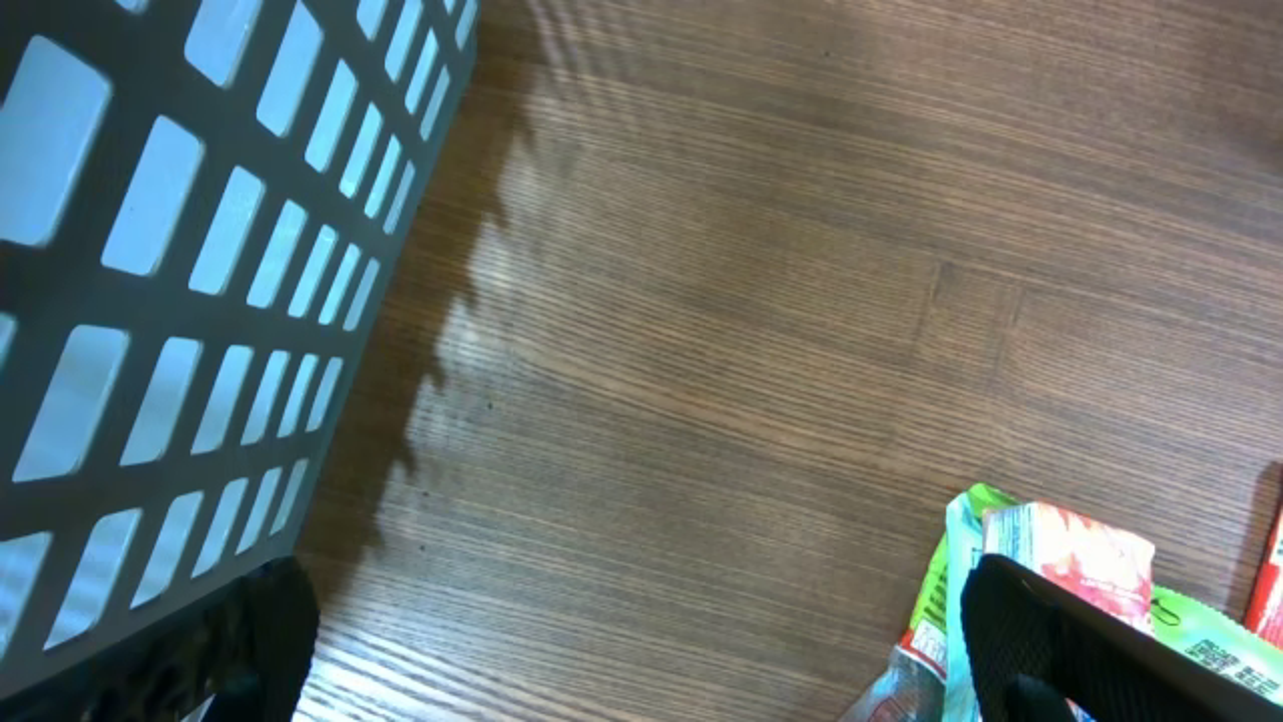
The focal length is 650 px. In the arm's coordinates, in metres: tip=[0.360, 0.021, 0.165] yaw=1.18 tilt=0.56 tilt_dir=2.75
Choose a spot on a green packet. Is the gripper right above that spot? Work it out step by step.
Green packet: at (1195, 630)
Spot straight below the gripper: (640, 487)
Offset right in the image: about 0.218 m
Offset up in the image: about -0.051 m
Image right, in the arm's axes = (cos(yaw), sin(yaw)) = (cos(1.18), sin(1.18)) = (0.381, 0.925)
Image up, in the arm's axes = (-sin(yaw), cos(yaw)) = (-0.925, 0.381)
Move = offset right * image right + offset up * image up = 0.218 * (0.381, 0.925) + (-0.051) * (-0.925, 0.381) = (0.130, 0.182) m
Goal = tip + move = (0.360, 0.021) + (0.130, 0.182) = (0.490, 0.203) m
Distance to move = sqrt(0.130^2 + 0.182^2) = 0.224 m
Lined up (within 0.02 m)? 0.224 >= 0.02, so no
